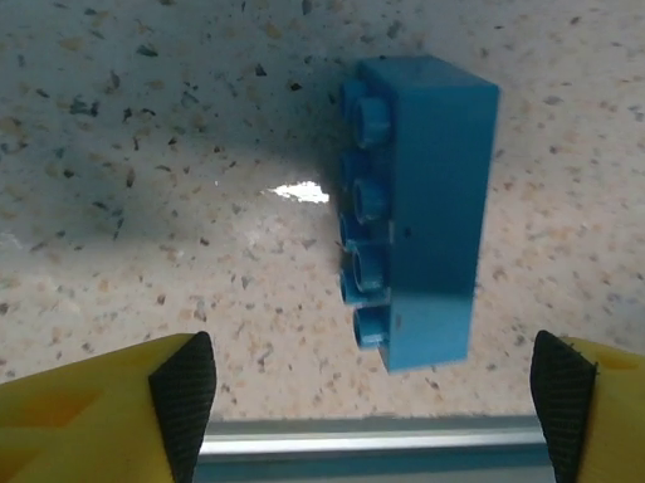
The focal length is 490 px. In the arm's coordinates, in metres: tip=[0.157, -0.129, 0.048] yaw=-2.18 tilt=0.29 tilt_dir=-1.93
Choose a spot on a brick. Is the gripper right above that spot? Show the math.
Brick: at (435, 232)
Going straight down, the gripper lands at: (352, 305)
Offset right in the picture ≈ 0.015 m
Offset up in the picture ≈ 0.021 m
Picture right, in the arm's axes = (cos(yaw), sin(yaw)) = (cos(-2.18), sin(-2.18)) = (-0.572, -0.820)
Picture up, in the arm's axes = (-sin(yaw), cos(yaw)) = (0.820, -0.572)
Move = offset right · picture right + offset up · picture up = 0.015 · (-0.572, -0.820) + 0.021 · (0.820, -0.572) = (0.009, -0.024) m
Target = tip + move = (0.157, -0.129) + (0.009, -0.024) = (0.166, -0.153) m
Length of the move = √(0.009² + (-0.024)²) = 0.026 m
Lined up (within 0.02 m)? 0.026 ≥ 0.02, so no
